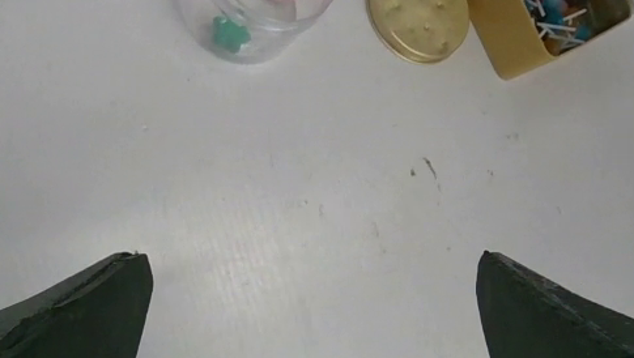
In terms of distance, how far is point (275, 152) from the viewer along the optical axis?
362 mm

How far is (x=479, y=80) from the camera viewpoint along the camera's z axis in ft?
1.45

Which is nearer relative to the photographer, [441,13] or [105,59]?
[105,59]

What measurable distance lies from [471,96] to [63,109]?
287 mm

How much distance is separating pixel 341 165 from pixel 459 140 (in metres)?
0.10

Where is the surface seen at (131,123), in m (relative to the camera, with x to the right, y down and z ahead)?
(-0.107, -0.032, 0.328)

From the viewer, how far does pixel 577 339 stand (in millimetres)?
90

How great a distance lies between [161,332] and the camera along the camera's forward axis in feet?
1.04

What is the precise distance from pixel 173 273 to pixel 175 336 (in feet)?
0.12

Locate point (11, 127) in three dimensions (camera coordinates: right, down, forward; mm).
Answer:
(-163, -27, 302)

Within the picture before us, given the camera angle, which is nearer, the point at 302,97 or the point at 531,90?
the point at 302,97

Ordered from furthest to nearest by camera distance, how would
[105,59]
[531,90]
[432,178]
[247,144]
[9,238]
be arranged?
1. [531,90]
2. [432,178]
3. [247,144]
4. [105,59]
5. [9,238]

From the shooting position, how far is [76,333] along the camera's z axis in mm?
105

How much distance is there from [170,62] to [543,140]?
0.30 metres

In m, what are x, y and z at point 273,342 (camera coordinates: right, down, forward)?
(-0.026, 0.100, 0.343)

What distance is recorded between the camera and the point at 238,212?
34.6 cm

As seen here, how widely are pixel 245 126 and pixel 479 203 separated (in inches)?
7.34

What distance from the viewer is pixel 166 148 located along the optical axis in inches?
13.17

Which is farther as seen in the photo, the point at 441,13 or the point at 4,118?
the point at 441,13

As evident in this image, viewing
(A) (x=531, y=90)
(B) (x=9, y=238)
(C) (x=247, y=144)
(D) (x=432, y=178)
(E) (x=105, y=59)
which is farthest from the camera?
(A) (x=531, y=90)

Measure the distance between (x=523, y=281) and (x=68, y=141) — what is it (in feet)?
0.88

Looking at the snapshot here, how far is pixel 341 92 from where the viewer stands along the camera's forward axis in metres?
0.39

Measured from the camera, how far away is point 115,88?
1.076 feet
